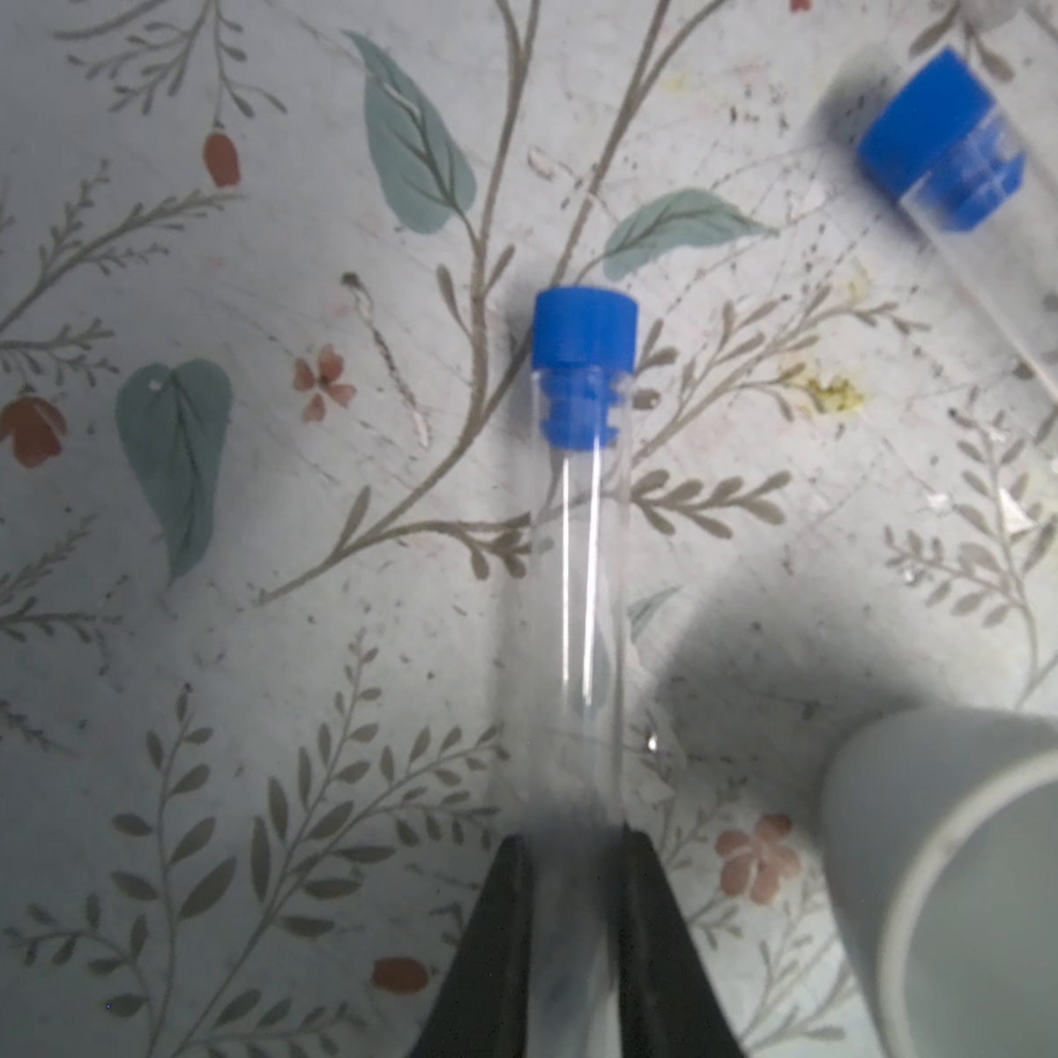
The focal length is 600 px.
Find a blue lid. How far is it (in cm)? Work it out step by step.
Position in the image: (902, 137)
Opposite edges: (896, 96), (948, 152)
Apparent size = sqrt((948 - 896)^2 + (152 - 96)^2) = 76 px
Physical size ≈ 1.0 cm
Depth = focal length * physical size / apparent size = 600 * 1.0 / 76 = 7.9 cm
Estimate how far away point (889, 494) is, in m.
0.096
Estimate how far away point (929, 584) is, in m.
0.097
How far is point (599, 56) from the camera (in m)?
0.096
